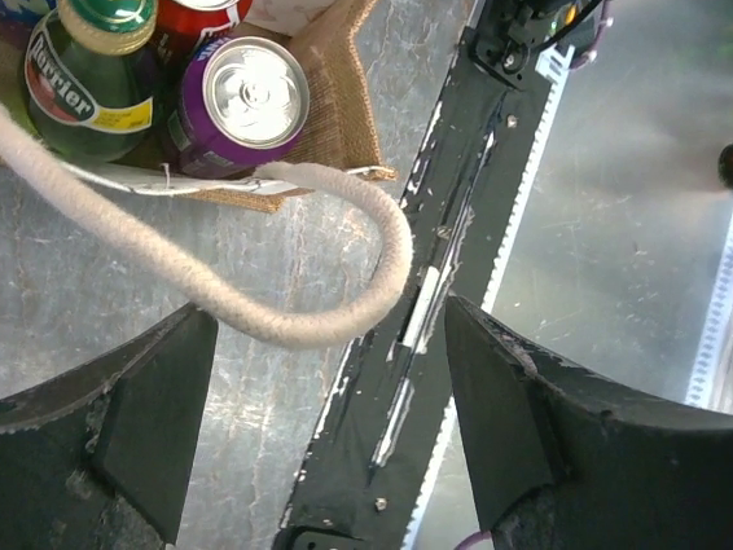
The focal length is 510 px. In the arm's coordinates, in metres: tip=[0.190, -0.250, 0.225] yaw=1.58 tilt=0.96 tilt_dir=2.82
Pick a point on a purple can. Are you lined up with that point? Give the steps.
Purple can: at (240, 115)
Spot straight below the gripper: (327, 303)
Error right in the picture ≈ 0.001 m
Error up in the picture ≈ 0.079 m
Picture right, in the arm's axes = (cos(yaw), sin(yaw)) = (cos(1.58), sin(1.58)) = (-0.009, 1.000)
Picture up, in the arm's axes = (-sin(yaw), cos(yaw)) = (-1.000, -0.009)
Move = error right × picture right + error up × picture up = 0.001 × (-0.009, 1.000) + 0.079 × (-1.000, -0.009) = (-0.079, 0.000) m
New position = tip + move = (0.190, -0.250) + (-0.079, 0.000) = (0.111, -0.250) m
Distance to move = √((-0.079)² + 0.000²) = 0.079 m
Lined up (within 0.02 m)? 0.079 ≥ 0.02, so no
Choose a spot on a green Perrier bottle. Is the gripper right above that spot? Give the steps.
Green Perrier bottle: at (90, 65)
Spot straight below the gripper: (327, 303)
Error right in the picture ≈ -0.064 m
Error up in the picture ≈ 0.084 m
Picture right, in the arm's axes = (cos(yaw), sin(yaw)) = (cos(1.58), sin(1.58)) = (-0.009, 1.000)
Picture up, in the arm's axes = (-sin(yaw), cos(yaw)) = (-1.000, -0.009)
Move = error right × picture right + error up × picture up = -0.064 × (-0.009, 1.000) + 0.084 × (-1.000, -0.009) = (-0.083, -0.065) m
New position = tip + move = (0.190, -0.250) + (-0.083, -0.065) = (0.107, -0.315) m
Distance to move = √((-0.083)² + (-0.065)²) = 0.105 m
Lined up (within 0.02 m)? 0.105 ≥ 0.02, so no
